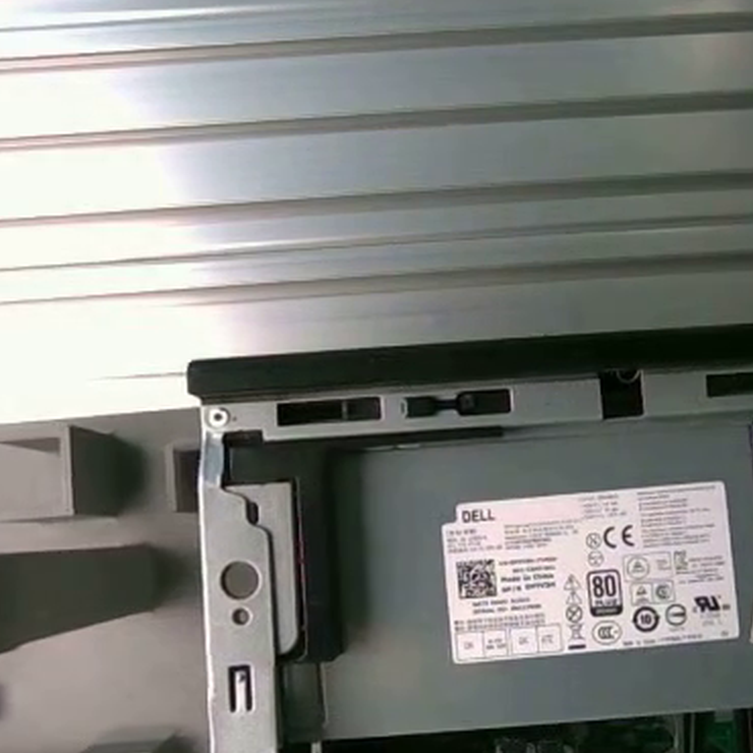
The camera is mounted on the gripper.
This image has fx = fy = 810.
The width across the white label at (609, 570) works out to 4.2 centimeters.
